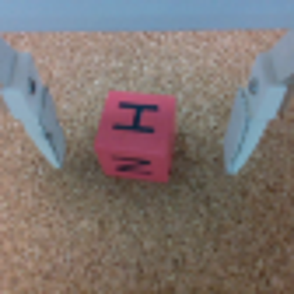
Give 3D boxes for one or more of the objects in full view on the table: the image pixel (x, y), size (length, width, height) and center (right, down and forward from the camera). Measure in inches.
1. red letter cube: [134, 138], [1.4, 1.2, 1.7], [-0.1, -0.1, 7.5] in

